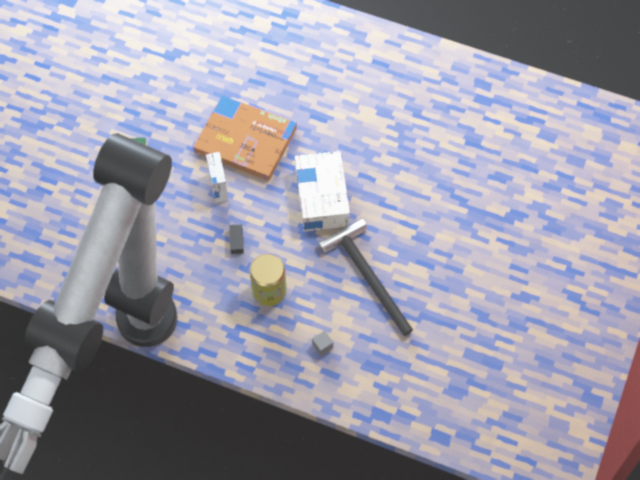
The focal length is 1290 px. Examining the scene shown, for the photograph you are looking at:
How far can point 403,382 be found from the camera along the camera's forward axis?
2.670 metres

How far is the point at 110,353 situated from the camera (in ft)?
11.120

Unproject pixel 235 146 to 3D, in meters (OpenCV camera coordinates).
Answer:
(-0.189, -0.210, 2.896)

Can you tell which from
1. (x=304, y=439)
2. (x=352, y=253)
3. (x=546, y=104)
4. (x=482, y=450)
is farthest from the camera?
(x=304, y=439)

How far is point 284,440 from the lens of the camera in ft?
10.761

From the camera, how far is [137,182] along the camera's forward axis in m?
2.255

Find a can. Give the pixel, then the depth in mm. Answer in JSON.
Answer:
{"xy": [268, 279], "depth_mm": 2655}

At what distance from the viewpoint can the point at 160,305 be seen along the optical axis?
259.9cm

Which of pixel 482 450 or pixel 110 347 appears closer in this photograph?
pixel 482 450

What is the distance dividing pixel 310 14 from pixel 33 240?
852 millimetres

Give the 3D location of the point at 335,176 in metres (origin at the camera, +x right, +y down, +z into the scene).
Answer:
(0.034, -0.138, 2.815)

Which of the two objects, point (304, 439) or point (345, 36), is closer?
point (345, 36)

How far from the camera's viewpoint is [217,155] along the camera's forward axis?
2.814 meters

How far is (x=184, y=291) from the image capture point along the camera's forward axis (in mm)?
2766

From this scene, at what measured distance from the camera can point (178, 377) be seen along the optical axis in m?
3.358

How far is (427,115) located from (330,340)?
0.611m

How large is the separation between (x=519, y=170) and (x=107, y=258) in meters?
1.033

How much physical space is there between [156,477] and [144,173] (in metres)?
1.223

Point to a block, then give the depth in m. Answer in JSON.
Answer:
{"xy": [236, 239], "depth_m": 2.794}
